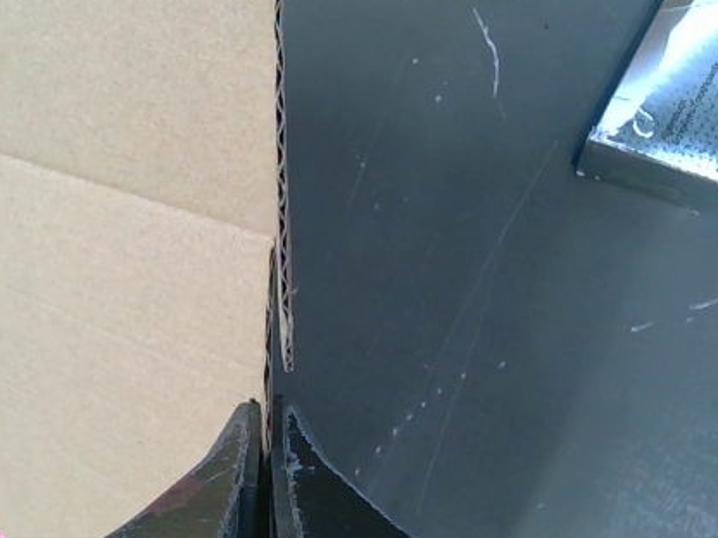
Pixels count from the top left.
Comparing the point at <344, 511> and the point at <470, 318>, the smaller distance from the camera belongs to the point at <344, 511>.
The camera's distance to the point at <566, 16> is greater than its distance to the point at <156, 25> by 0.16 m.
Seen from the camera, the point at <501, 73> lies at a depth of 0.30 m.
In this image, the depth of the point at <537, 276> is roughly 0.28 m.
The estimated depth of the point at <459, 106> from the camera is 0.30 m.
